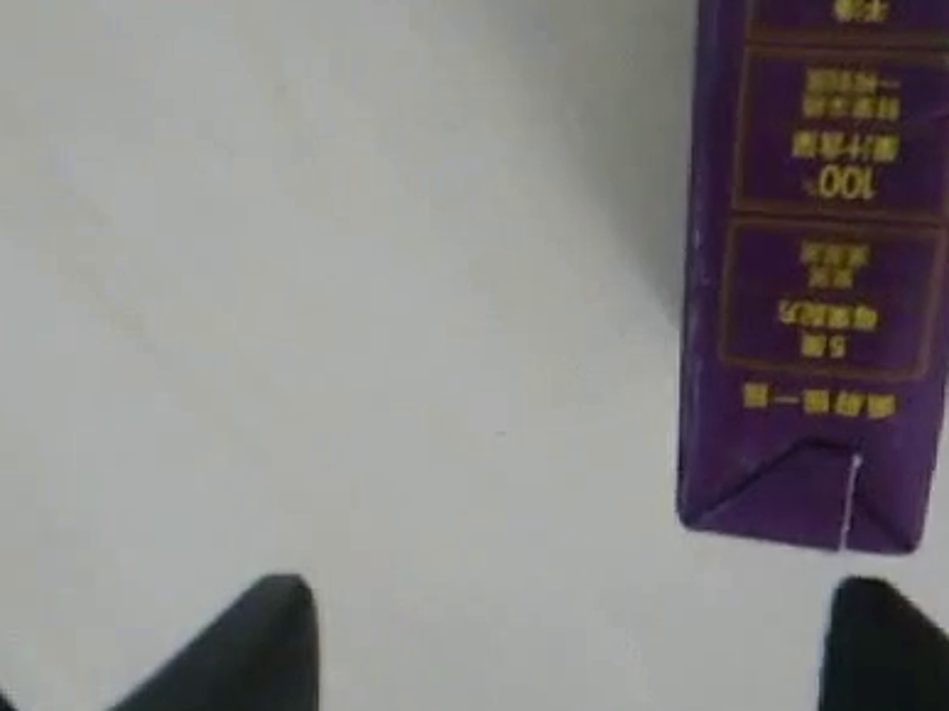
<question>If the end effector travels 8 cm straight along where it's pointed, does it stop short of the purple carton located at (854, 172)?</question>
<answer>no</answer>
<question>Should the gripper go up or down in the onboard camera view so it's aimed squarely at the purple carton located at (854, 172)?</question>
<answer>up</answer>
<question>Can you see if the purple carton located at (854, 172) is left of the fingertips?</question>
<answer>no</answer>
